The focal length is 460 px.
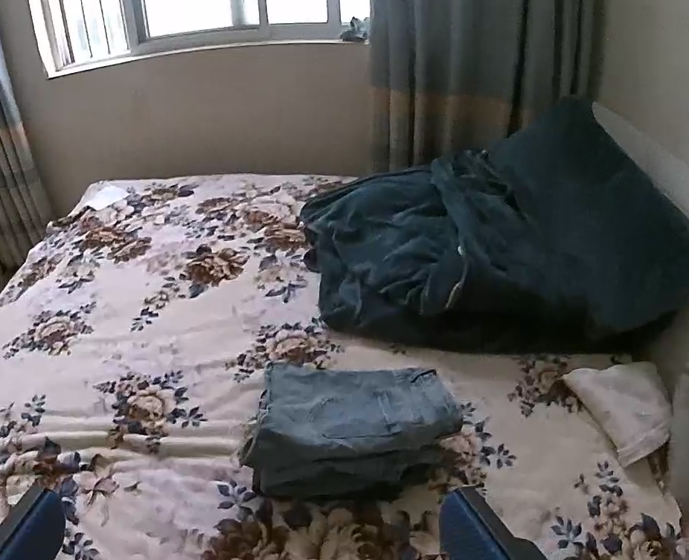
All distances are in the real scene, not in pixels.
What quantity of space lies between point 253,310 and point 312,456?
1.606ft

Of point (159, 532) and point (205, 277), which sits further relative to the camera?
point (205, 277)

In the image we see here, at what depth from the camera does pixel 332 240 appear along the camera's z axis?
1176 millimetres

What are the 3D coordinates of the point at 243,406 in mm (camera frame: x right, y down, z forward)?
(-185, 234, 807)

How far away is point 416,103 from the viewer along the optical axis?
1594 mm

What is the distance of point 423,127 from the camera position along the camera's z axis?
165.7 centimetres

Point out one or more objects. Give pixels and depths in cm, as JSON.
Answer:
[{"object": "white cloth", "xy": [619, 401], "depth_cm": 81.6}, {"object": "floral bedspread", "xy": [143, 387], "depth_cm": 82.2}, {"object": "blue denim pants", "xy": [351, 431], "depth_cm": 64.7}]

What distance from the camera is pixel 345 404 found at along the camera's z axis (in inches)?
28.26

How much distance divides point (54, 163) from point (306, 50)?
4.117 ft

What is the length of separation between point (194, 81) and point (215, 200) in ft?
1.853

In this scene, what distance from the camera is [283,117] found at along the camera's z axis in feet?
5.605

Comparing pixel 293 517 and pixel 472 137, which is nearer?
pixel 293 517

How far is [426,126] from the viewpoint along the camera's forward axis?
5.450 ft

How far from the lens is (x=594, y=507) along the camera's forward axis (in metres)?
0.676

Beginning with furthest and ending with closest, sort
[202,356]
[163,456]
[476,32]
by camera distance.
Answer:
[476,32] → [202,356] → [163,456]

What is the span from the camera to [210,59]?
5.141 feet

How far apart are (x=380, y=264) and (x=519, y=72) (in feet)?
3.534

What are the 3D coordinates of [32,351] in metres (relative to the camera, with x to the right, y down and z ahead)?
(-0.725, 0.148, 0.879)
